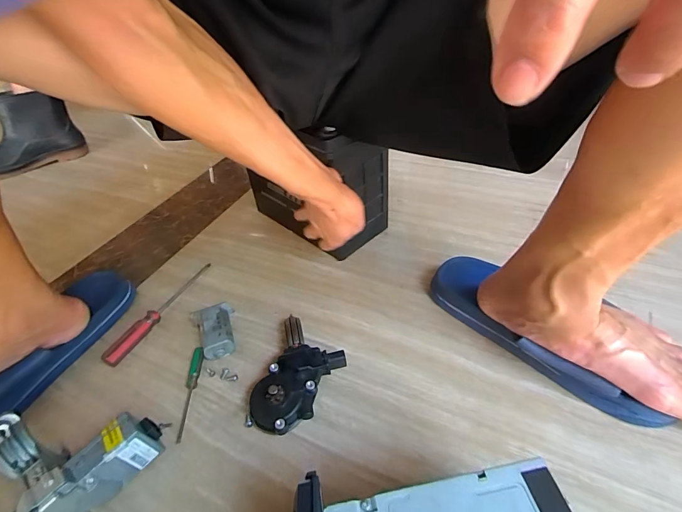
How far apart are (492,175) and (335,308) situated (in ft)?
1.415

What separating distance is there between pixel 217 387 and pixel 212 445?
0.220 ft

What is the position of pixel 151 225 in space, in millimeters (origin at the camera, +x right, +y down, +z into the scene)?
(-355, -57, 692)

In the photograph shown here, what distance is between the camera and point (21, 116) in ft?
2.825

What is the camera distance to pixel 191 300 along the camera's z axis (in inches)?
21.45

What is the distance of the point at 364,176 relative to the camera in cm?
52.0

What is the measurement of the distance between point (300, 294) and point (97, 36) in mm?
377

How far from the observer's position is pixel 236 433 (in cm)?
39.3

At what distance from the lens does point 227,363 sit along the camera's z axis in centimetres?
45.5

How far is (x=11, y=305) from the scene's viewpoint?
15.14 inches

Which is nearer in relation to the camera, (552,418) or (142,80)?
(142,80)

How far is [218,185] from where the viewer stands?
796mm

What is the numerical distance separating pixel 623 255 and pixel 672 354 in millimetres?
162

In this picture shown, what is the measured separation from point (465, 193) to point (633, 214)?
0.430m

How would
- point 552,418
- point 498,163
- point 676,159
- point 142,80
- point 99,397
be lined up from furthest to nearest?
point 99,397 → point 552,418 → point 498,163 → point 142,80 → point 676,159

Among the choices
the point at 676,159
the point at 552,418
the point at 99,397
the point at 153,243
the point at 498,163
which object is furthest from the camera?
the point at 153,243

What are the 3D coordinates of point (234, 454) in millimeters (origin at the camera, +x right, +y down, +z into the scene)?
(-109, 203, 377)

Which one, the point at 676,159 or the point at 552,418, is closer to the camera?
the point at 676,159

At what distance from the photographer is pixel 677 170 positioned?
22.8 centimetres

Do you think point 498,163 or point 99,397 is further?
point 99,397

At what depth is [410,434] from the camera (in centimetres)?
38.0

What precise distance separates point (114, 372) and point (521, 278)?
0.499 m

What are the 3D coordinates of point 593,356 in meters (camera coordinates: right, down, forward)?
(0.245, 0.097, 0.358)
